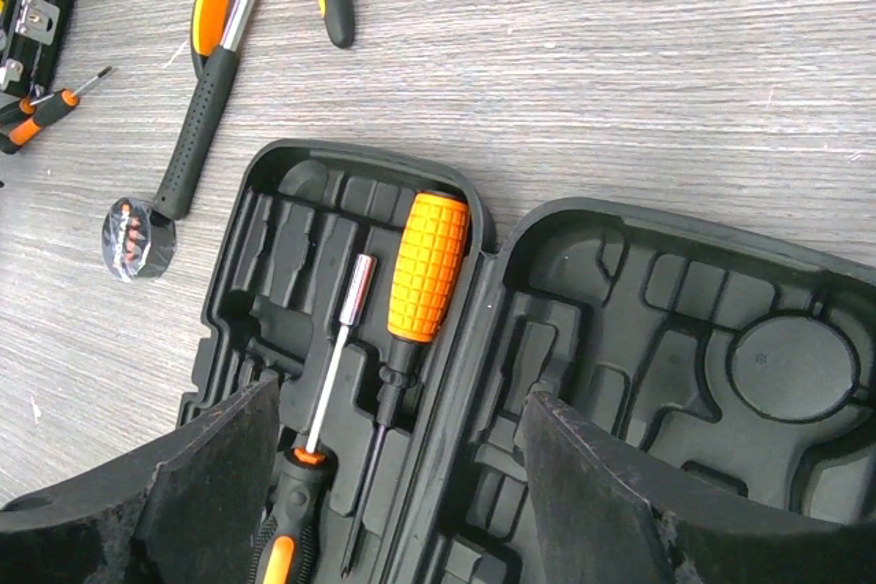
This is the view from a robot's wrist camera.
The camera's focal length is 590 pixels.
Q: tool tip to the round grey disc, distance please
[1] 20.9 inches
[2] 10.6 inches
[3] 2.7 inches
[4] 5.4 inches
A: [4]
Q: Hey, is the case at (743, 350) within 10 inches of your fingertips right now?
[1] Yes
[2] No
A: [1]
Q: Give me the side offset to the orange-and-black screwdriver at (429, 259), measured from the fingertips. Report lengths in inches.
A: 0.4 inches right
Q: how far ahead along the gripper direction is the orange-and-black screwdriver at (429, 259)
[1] 7.8 inches
[2] 3.9 inches
A: [2]
